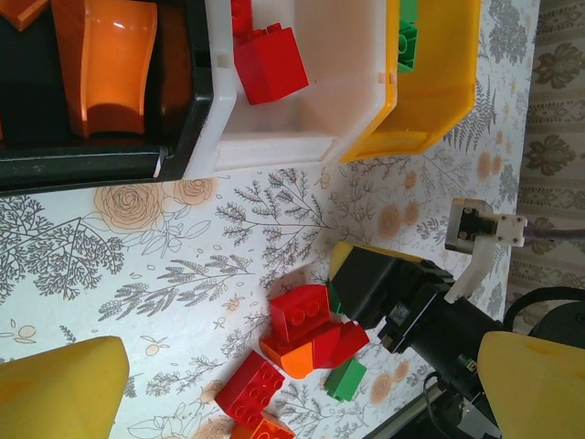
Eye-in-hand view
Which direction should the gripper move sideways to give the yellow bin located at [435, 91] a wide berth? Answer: left
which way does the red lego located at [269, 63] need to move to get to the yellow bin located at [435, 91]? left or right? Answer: right
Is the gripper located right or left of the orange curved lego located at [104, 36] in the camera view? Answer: right
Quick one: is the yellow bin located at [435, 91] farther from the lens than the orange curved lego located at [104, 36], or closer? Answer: farther
